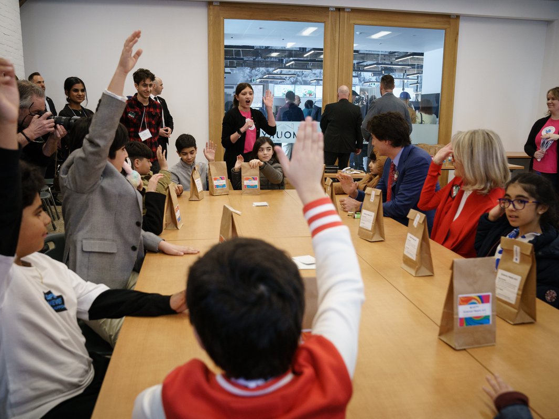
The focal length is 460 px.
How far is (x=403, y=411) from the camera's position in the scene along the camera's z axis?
1.01 metres

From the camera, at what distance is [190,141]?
3.64 meters

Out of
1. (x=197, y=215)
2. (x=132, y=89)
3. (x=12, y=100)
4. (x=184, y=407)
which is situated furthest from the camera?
(x=132, y=89)

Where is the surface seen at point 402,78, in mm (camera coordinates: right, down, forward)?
(1921, -2051, 7235)

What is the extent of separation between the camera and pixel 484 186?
7.73ft

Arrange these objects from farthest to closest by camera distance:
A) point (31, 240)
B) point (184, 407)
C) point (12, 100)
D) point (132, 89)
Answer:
point (132, 89) → point (31, 240) → point (12, 100) → point (184, 407)

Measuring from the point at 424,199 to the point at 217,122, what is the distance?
4.17 meters

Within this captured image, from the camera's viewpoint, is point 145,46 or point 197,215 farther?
point 145,46

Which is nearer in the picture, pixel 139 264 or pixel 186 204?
pixel 139 264

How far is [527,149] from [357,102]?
2.55 meters

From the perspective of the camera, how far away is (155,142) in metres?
4.88

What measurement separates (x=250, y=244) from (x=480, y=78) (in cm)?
755

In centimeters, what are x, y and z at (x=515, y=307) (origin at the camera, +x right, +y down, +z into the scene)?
(72, 30, 142)

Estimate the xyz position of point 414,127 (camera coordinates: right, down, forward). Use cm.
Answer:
(212, -130, 726)

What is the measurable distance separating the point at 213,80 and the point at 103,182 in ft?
15.8

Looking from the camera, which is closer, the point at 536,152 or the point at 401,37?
the point at 536,152

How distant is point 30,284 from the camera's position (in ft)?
3.77

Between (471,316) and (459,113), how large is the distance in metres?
6.65

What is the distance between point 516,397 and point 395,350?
13.4 inches

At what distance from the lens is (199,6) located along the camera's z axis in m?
6.18

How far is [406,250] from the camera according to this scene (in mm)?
1915

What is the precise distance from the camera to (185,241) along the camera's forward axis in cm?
231

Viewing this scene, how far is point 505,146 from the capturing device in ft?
24.6
